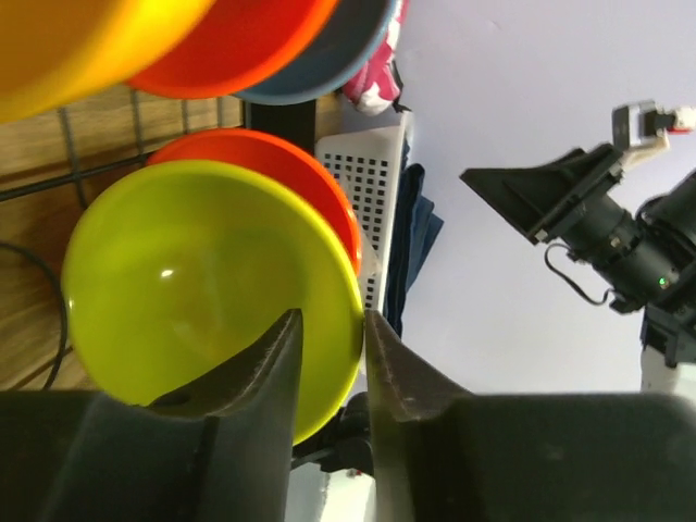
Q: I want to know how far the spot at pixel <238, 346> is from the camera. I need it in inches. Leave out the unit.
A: 7.1
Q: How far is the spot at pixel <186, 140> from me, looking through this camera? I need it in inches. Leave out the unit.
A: 7.0
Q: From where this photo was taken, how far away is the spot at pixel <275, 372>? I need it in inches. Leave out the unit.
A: 3.7
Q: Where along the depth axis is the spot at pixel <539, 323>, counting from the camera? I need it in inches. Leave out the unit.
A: 28.4
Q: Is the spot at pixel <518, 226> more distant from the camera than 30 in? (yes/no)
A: No.
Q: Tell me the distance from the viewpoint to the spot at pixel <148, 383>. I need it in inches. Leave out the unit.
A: 6.5
